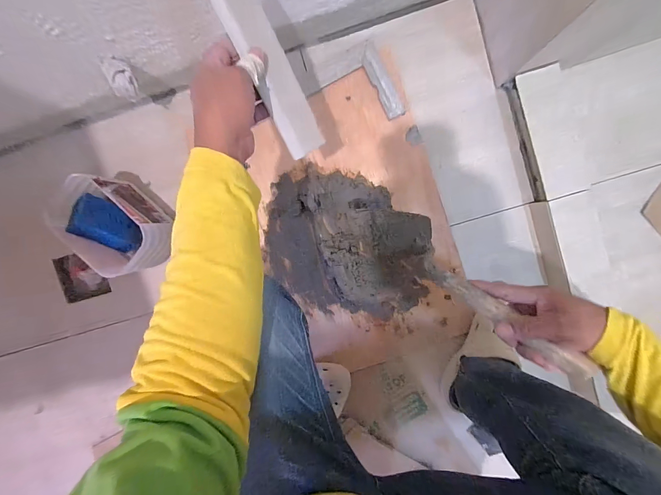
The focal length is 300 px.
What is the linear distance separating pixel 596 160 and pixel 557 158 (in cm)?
10.1

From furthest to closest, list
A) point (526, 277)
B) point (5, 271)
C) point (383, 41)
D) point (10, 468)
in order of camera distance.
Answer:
point (5, 271) > point (10, 468) > point (526, 277) > point (383, 41)

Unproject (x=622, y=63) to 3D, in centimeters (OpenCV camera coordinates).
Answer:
(56.8, -35.9, 59.3)

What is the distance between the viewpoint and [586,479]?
0.826 feet

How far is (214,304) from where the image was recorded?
25.7 cm

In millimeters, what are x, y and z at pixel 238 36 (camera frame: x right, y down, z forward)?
(-97, -224, 322)

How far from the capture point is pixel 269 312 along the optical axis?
1.101ft

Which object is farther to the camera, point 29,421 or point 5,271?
point 5,271

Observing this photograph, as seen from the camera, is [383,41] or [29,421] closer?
[383,41]

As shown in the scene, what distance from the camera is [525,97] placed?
21.55 inches

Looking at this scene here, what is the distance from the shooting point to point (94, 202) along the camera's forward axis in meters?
0.58

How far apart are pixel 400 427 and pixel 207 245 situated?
59.6cm

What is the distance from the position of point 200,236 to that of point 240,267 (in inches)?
1.80

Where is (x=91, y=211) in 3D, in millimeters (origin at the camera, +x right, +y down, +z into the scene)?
(-450, -67, 575)

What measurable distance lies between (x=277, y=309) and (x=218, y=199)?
0.14 m

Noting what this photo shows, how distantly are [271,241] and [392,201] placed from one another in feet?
0.83

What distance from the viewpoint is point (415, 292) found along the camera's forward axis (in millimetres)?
605

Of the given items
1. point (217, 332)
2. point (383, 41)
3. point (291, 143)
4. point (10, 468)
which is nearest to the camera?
point (217, 332)

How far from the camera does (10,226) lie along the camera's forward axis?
104.3 centimetres

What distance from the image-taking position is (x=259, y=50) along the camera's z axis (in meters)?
0.33

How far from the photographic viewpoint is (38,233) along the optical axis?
3.673 feet

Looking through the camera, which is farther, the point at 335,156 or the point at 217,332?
the point at 335,156

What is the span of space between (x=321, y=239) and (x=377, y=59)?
0.35m
